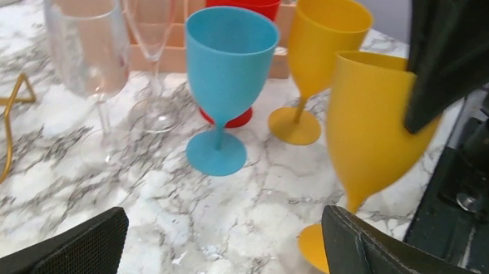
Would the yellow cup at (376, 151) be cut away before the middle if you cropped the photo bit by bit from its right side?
yes
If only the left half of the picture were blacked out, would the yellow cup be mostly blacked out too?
no
